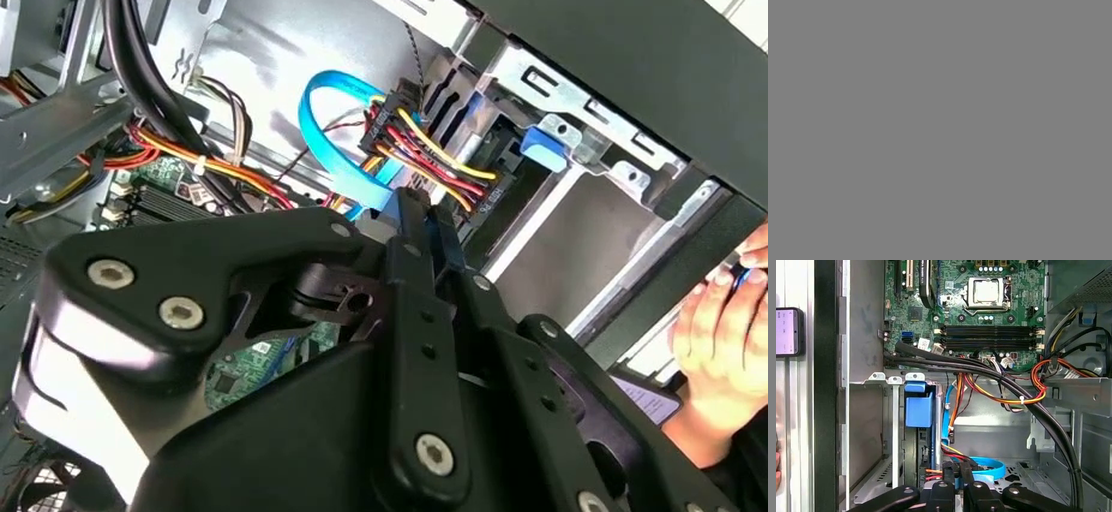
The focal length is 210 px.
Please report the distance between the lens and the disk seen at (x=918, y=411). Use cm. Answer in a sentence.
The camera is 18.3 cm from the disk seen at (x=918, y=411).
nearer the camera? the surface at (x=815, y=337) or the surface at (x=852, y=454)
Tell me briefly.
The surface at (x=815, y=337), by the look of it.
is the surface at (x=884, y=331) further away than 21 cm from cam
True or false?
true
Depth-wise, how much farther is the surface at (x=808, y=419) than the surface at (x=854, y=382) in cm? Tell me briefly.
By about 16.9 cm.
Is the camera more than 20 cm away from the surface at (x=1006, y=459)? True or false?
true
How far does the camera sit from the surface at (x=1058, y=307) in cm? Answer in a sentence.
I'd estimate 29.9 cm.
